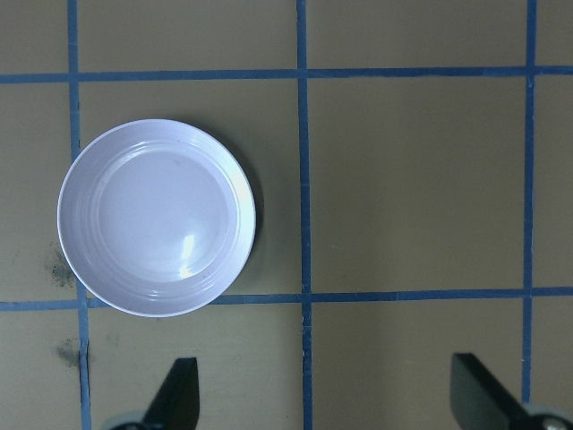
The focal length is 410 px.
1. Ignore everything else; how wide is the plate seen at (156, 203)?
198 mm or so.
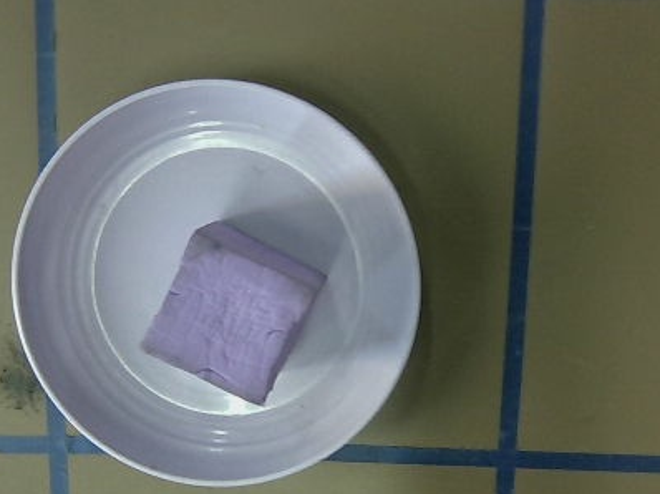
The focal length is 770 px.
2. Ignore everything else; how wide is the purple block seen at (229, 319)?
63 mm or so.
